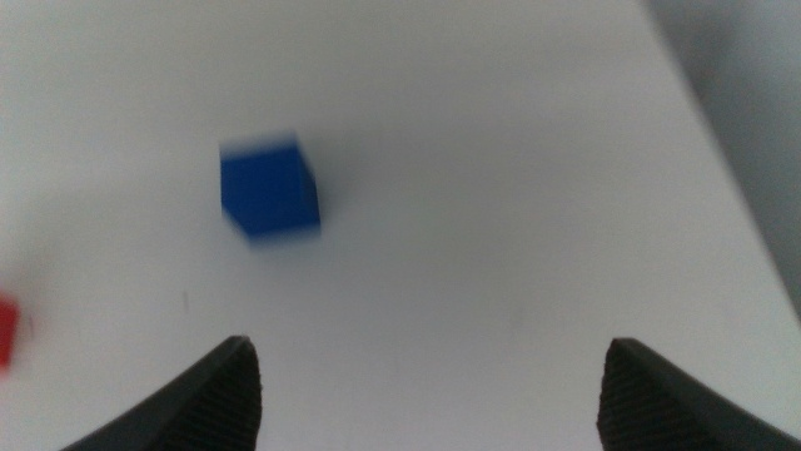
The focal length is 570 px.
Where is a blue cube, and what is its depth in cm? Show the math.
Location: (268, 187)
Edge pixels: (262, 142), (274, 234)
Size in the image = sqrt((274 - 262)^2 + (234 - 142)^2) = 93 px
Actual size: about 6.1 cm
Depth = focal length * actual size / size in the image = 570 * 6.1 / 93 = 37.4 cm
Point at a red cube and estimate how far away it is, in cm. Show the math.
Location: (9, 311)
Edge pixels: (9, 296), (9, 362)
Size in the image = 362 - 296 = 66 px
Actual size: about 4.6 cm
Depth = focal length * actual size / size in the image = 570 * 4.6 / 66 = 39.7 cm
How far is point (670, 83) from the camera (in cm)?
40.2
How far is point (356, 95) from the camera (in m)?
0.43
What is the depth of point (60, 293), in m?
0.38
